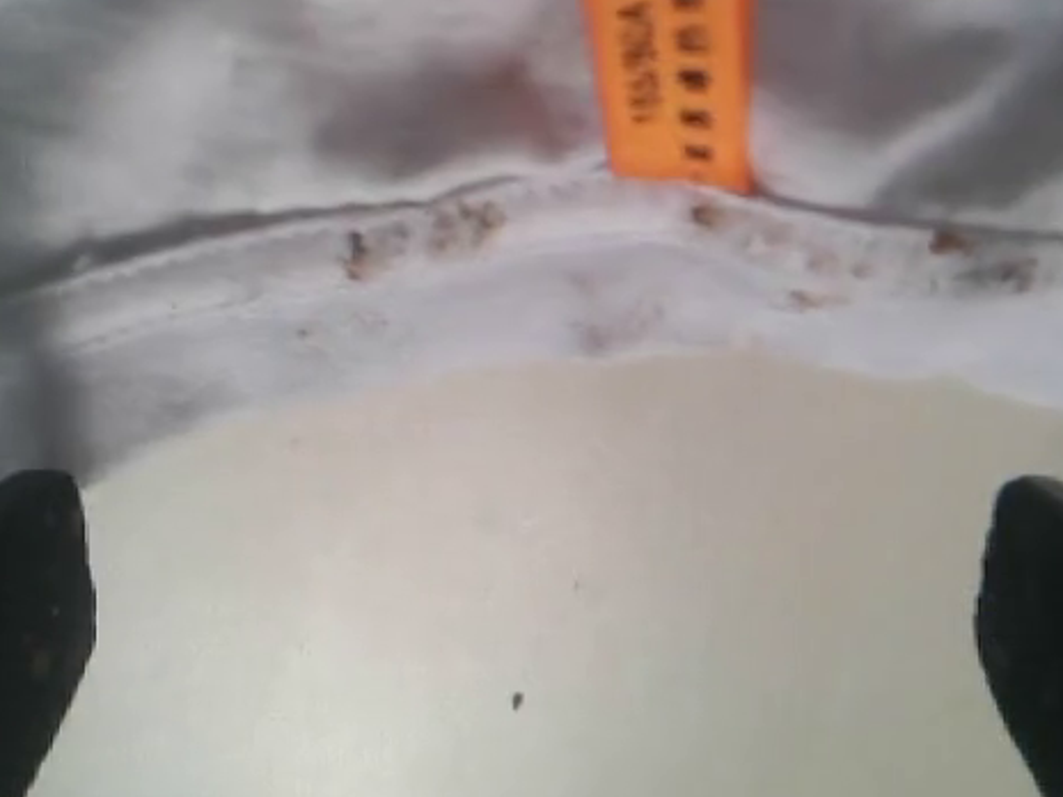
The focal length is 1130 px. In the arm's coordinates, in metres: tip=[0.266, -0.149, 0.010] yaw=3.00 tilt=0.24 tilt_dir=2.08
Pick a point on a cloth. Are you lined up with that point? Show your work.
Cloth: pixel (205, 115)
Going straight down, the gripper lands at: (503, 409)
Offset right in the picture ~ -0.031 m
Offset up in the picture ~ 0.041 m
Picture right, in the arm's axes = (cos(yaw), sin(yaw)) = (cos(3.00), sin(3.00)) = (-0.990, 0.141)
Picture up, in the arm's axes = (-sin(yaw), cos(yaw)) = (-0.141, -0.990)
Move = offset right * picture right + offset up * picture up = -0.031 * (-0.990, 0.141) + 0.041 * (-0.141, -0.990) = (0.025, -0.045) m
Target = tip + move = (0.266, -0.149) + (0.025, -0.045) = (0.291, -0.194) m
Length of the move = sqrt(0.025**2 + (-0.045)**2) = 0.051 m
Lined up (within 0.02 m)? 0.051 >= 0.02, so no
